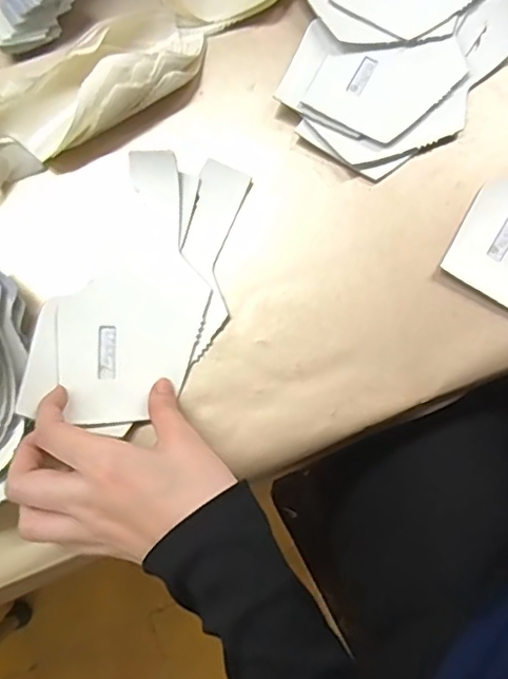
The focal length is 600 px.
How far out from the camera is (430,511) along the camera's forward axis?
1.473 feet

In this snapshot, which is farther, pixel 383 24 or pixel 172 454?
pixel 383 24

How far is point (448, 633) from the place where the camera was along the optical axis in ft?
1.410

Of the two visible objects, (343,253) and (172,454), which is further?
(343,253)

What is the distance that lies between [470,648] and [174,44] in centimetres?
47.0

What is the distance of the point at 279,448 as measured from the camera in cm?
39.1

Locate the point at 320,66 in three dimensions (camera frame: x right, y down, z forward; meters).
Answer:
(0.048, -0.197, 0.411)

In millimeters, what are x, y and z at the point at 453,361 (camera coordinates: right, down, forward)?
(130, 14, 388)

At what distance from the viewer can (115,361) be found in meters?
0.394

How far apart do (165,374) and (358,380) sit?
125 millimetres

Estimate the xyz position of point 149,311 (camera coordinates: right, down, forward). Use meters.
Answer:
(-0.068, -0.019, 0.399)

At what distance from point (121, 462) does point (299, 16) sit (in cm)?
33.9

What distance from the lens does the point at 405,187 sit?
0.405m

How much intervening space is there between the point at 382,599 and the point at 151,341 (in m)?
0.246

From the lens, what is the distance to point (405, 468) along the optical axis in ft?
1.501

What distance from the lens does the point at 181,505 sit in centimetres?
31.7

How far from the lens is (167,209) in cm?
40.6

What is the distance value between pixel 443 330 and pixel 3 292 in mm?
285

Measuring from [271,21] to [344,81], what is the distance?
7.4 cm

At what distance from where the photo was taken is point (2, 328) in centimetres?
38.1

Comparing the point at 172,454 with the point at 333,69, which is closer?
the point at 172,454

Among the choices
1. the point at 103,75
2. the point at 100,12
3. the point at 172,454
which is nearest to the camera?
the point at 172,454

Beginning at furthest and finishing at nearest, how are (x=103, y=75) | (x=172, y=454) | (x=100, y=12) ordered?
1. (x=100, y=12)
2. (x=103, y=75)
3. (x=172, y=454)
